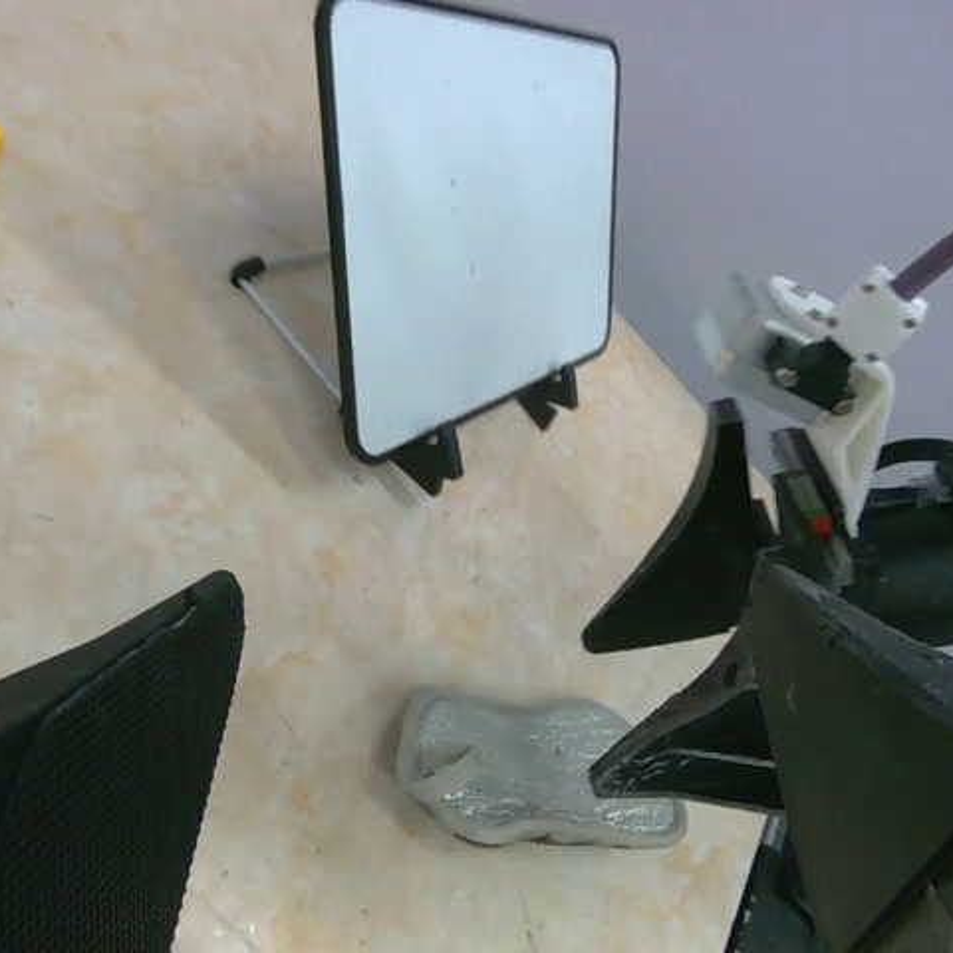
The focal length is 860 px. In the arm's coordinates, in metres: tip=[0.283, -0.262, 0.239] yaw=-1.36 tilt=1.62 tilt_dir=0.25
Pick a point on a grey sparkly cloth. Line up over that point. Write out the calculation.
Grey sparkly cloth: at (491, 765)
Spot straight below the gripper: (130, 915)
Offset right in the picture: about 0.137 m
Offset up in the picture: about 0.085 m
Picture right, in the arm's axes = (cos(yaw), sin(yaw)) = (cos(-1.36), sin(-1.36)) = (0.209, -0.978)
Picture up, in the arm's axes = (-sin(yaw), cos(yaw)) = (0.978, 0.209)
Move = offset right * picture right + offset up * picture up = 0.137 * (0.209, -0.978) + 0.085 * (0.978, 0.209) = (0.112, -0.116) m
Target = tip + move = (0.283, -0.262) + (0.112, -0.116) = (0.395, -0.378) m
Length of the move = sqrt(0.112^2 + (-0.116)^2) = 0.161 m
Lined up before the move (within 0.02 m)? 0.161 >= 0.02, so no
